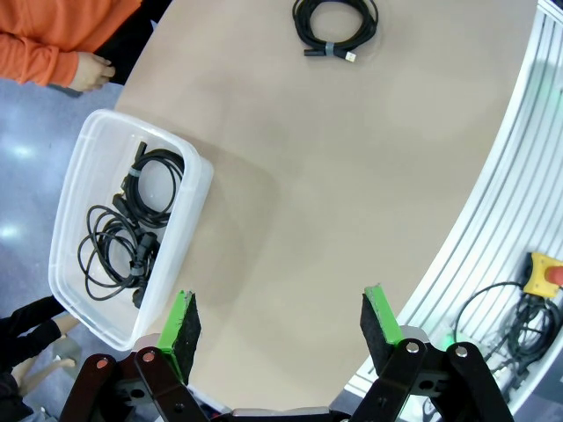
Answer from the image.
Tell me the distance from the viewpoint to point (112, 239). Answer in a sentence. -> The depth is 49.5 cm.
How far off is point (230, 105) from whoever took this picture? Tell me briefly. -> Approximately 46.8 cm.
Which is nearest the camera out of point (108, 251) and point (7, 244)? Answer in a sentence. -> It's point (108, 251).
